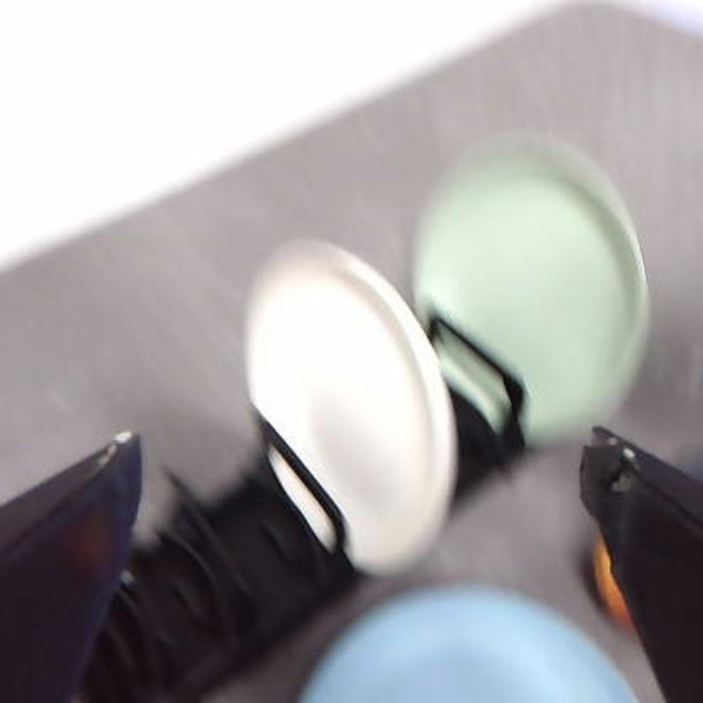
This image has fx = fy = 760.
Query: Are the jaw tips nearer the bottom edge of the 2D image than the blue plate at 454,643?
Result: no
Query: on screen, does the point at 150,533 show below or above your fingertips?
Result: below
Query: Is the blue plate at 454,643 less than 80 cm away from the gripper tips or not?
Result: yes
